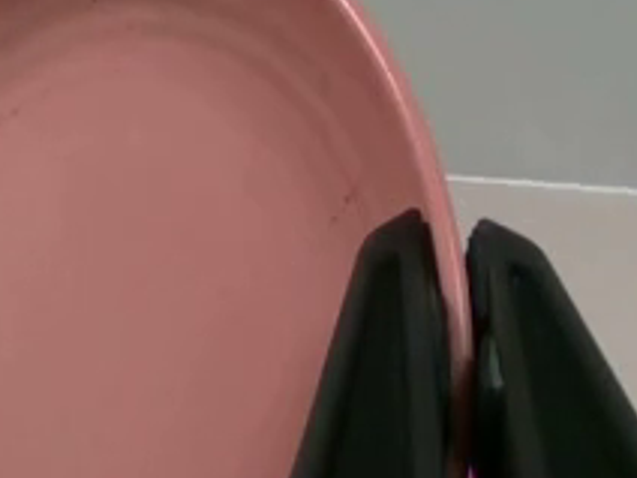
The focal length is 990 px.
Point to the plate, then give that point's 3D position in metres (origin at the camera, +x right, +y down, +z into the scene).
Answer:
(31, 368), at (-0.048, 0.022, 0.168)

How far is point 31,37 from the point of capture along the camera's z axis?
0.174 meters

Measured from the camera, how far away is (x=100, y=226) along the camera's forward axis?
16.5 centimetres

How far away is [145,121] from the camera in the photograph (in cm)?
16.2

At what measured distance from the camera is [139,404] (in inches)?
6.13

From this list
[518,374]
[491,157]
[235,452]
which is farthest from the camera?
[491,157]

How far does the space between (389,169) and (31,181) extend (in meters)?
0.073

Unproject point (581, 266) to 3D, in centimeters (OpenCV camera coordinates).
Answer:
(17.6, 1.9, 64.9)

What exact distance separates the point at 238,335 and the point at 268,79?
0.038 m

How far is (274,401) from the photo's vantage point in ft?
0.465

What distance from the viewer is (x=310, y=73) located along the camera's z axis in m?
0.143

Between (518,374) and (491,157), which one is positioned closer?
(518,374)

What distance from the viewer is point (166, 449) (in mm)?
151

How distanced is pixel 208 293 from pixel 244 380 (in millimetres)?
15

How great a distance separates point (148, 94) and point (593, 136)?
610mm

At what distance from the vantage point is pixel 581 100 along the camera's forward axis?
71.2 centimetres

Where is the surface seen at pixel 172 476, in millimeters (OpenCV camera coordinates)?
(-22, 36, 150)

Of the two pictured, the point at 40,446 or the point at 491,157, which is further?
the point at 491,157
